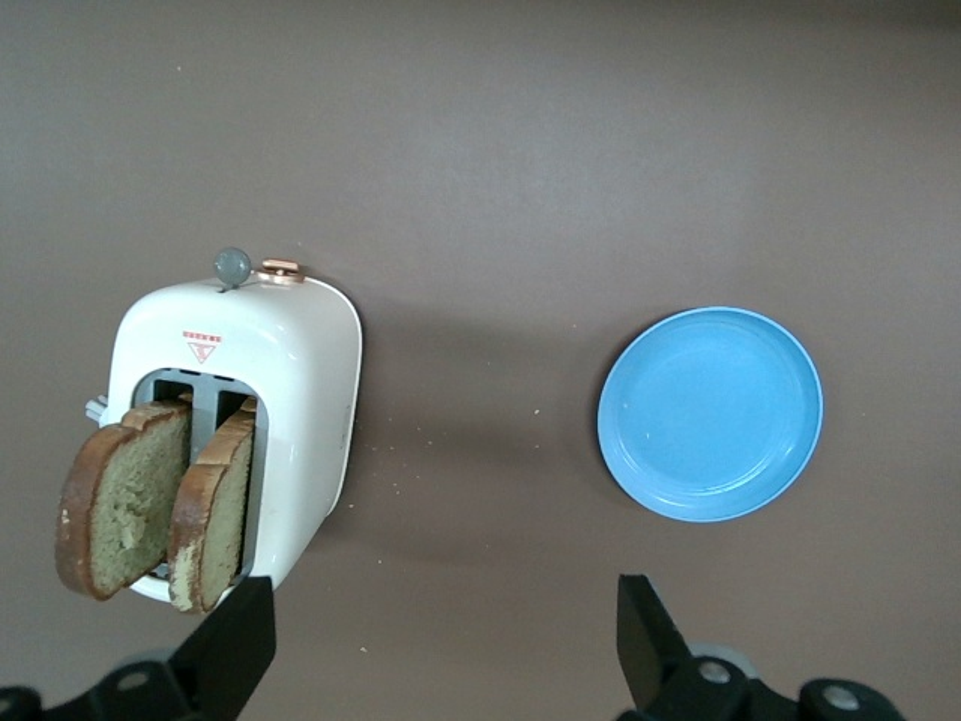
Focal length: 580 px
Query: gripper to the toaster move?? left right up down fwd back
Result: Shift 12.5 cm to the left, 6.5 cm up and 20.2 cm forward.
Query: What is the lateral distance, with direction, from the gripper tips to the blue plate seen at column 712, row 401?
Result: Looks like 21.6 cm to the right.
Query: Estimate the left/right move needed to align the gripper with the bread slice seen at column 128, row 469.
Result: About 19.4 cm to the left.
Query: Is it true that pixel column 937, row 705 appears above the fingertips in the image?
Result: No.
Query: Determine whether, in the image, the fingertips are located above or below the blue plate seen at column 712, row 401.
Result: In the image, the fingertips are below the blue plate seen at column 712, row 401.
